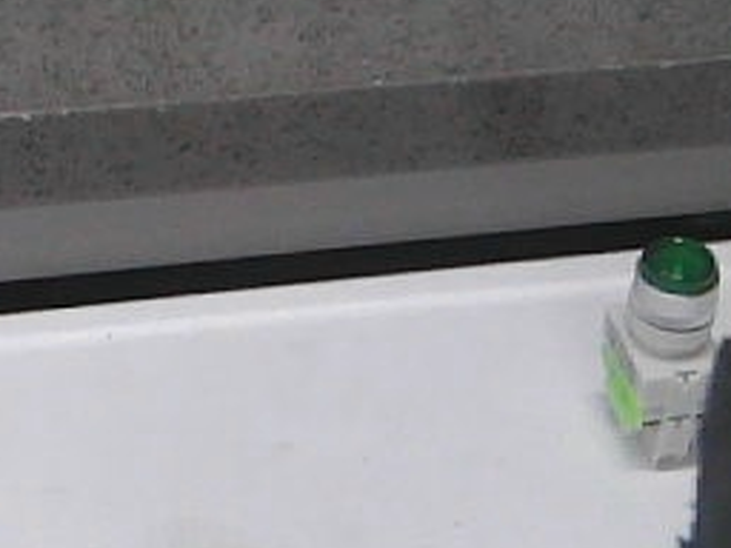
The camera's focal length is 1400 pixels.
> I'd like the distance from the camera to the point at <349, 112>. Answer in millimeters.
Somewhere near 508 millimeters.
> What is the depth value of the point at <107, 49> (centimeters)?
Estimated at 51.4 centimeters.
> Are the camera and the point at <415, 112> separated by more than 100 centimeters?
no
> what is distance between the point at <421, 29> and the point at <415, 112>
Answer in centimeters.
Close to 4.1 centimeters.
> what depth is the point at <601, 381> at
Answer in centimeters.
Its depth is about 53.7 centimeters.
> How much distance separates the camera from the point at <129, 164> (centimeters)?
Estimated at 50.1 centimeters.
